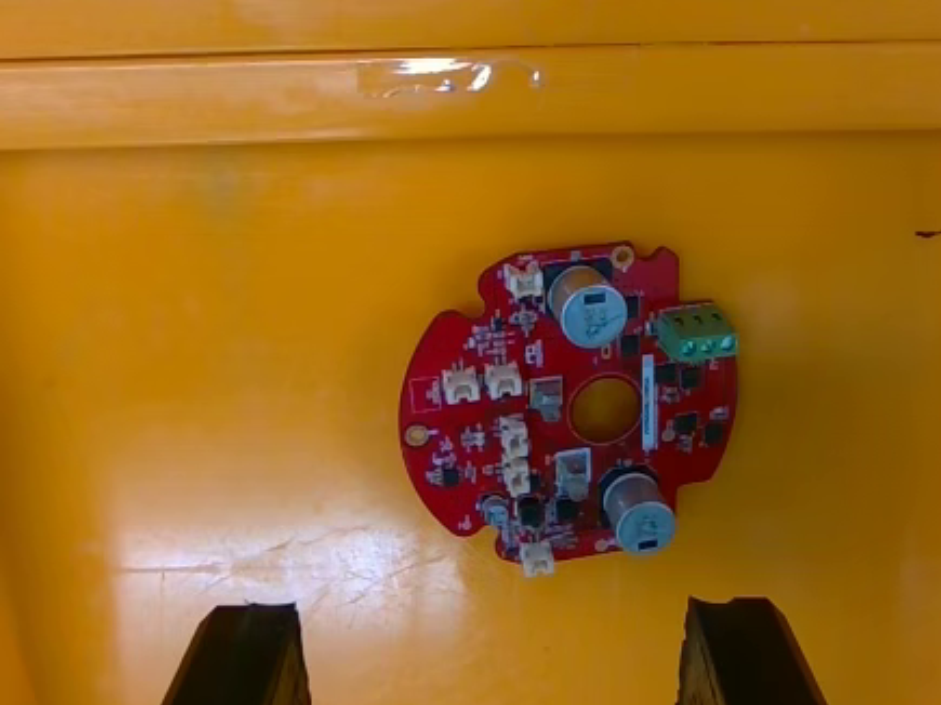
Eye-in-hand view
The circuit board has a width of 91 millimeters.
